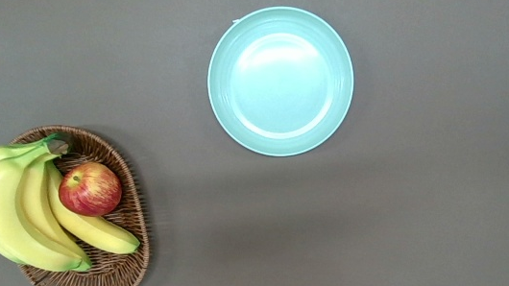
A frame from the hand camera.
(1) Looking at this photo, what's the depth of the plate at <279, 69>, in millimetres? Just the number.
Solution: 518
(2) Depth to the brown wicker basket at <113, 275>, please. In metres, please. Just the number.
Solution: 0.581
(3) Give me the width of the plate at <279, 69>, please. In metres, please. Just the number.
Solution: 0.197
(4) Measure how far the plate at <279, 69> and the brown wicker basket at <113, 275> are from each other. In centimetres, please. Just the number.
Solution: 40.4
